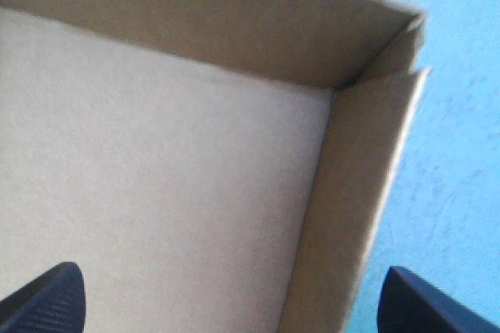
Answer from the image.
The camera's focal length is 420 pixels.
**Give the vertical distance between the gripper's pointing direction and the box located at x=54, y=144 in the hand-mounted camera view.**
Up: 7 millimeters.

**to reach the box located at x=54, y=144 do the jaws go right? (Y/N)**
N.

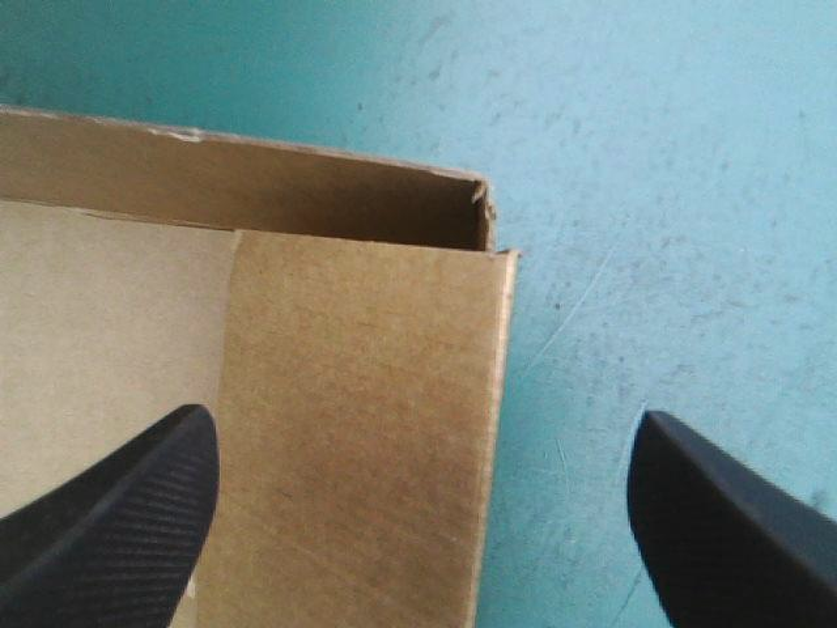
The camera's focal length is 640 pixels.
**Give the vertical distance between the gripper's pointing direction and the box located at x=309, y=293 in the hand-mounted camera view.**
Up: 10 millimeters.

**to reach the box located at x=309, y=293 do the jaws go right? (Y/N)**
N.

